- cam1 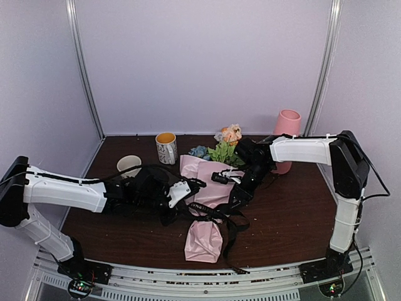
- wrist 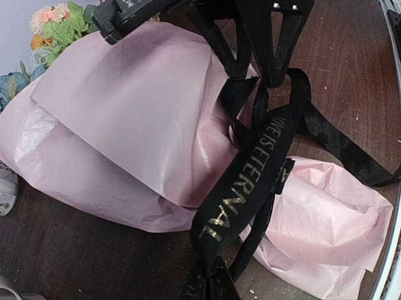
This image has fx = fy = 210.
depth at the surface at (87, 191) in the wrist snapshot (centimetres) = 14
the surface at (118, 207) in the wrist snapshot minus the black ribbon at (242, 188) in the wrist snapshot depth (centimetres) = 5
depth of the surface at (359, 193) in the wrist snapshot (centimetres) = 15
